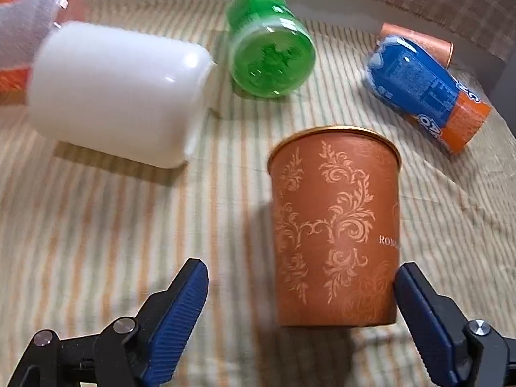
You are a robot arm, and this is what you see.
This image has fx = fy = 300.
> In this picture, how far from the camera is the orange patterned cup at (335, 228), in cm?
11.4 centimeters
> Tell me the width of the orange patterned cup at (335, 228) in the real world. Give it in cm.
5.5 centimeters
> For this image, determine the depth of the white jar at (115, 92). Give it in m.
0.115 meters
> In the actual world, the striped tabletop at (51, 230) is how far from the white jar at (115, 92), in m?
0.082 meters
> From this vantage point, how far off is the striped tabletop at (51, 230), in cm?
12.1 centimeters
